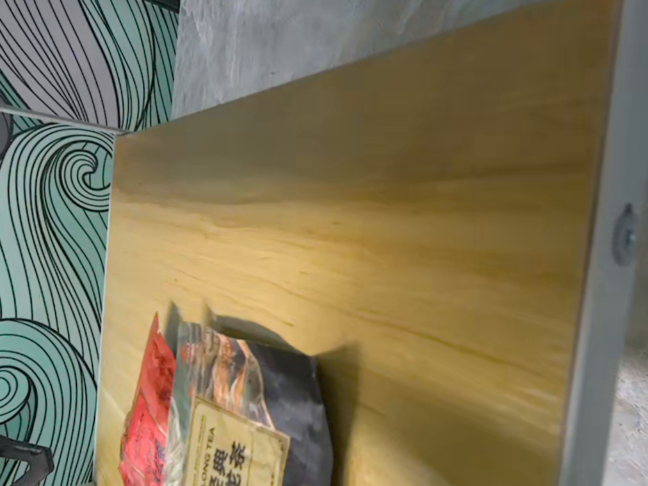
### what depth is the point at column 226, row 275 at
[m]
Approximately 0.163 m.

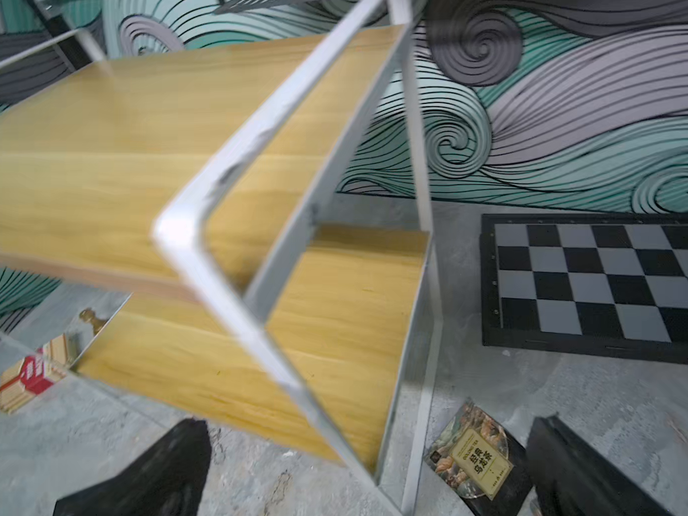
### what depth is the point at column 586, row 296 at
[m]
Approximately 0.375 m.

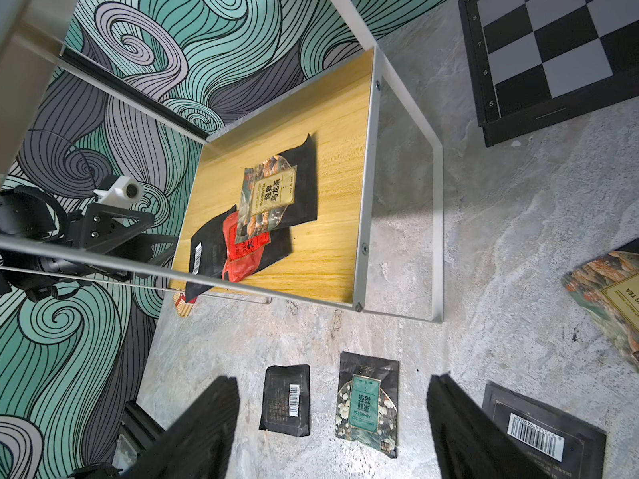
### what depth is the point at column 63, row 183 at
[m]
Approximately 0.638 m.

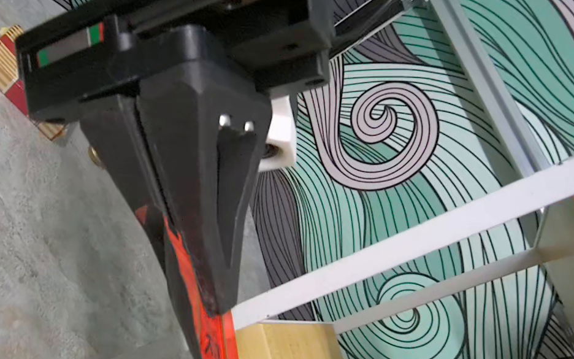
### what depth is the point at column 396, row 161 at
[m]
Approximately 0.711 m.

